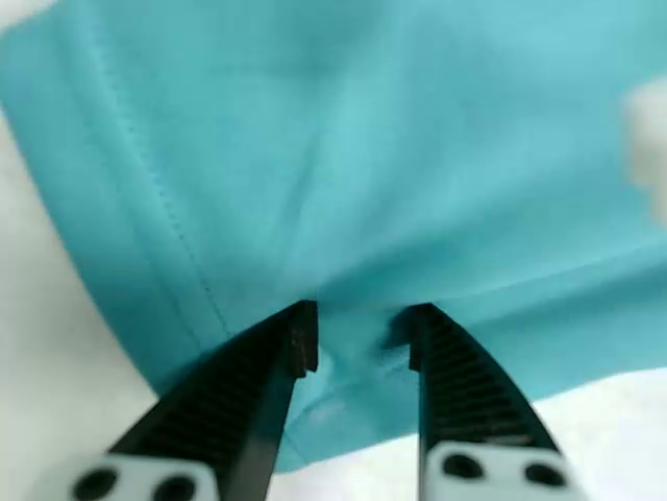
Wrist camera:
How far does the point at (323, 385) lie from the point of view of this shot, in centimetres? 14.2 centimetres.
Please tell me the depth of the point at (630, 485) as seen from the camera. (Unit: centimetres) 16.1 centimetres.
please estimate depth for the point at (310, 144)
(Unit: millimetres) 113 millimetres.
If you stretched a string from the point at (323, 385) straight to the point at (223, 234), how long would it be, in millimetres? 56 millimetres.
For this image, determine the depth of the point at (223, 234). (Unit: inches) 4.6 inches.
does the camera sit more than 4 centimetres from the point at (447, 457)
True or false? True.
